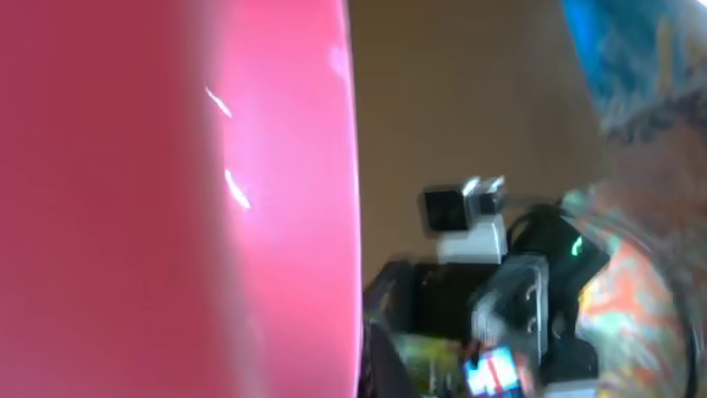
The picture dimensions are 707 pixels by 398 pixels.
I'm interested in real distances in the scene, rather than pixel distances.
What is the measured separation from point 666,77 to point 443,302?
2.642 metres

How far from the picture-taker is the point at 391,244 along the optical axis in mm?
850

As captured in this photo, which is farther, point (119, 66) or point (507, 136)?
point (507, 136)

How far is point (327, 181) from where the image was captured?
73 mm

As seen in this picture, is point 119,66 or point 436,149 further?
point 436,149

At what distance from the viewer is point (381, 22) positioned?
33.01 inches

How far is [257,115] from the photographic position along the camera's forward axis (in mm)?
66

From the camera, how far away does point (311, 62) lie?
70mm

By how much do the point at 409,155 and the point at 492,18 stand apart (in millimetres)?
342

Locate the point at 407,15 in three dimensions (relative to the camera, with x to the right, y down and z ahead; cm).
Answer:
(11.5, -39.1, 83.9)

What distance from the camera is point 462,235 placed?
310 mm

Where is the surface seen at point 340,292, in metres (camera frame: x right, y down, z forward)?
(-0.002, 0.017, 0.073)

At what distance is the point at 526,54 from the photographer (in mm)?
841

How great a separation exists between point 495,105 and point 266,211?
86.1cm

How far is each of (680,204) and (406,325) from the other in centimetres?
269.7

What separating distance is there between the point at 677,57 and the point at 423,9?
2.144 meters

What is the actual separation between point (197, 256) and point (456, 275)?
0.267 meters

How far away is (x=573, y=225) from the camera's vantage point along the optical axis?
1.073 feet

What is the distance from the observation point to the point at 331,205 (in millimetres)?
74

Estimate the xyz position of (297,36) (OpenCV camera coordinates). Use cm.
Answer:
(-1.0, -2.8, 6.9)

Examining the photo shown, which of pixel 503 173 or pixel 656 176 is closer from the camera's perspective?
pixel 503 173

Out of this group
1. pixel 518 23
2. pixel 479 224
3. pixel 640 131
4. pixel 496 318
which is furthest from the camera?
pixel 640 131

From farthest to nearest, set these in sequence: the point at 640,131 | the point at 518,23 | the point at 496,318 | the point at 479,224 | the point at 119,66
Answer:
the point at 640,131 → the point at 518,23 → the point at 479,224 → the point at 496,318 → the point at 119,66
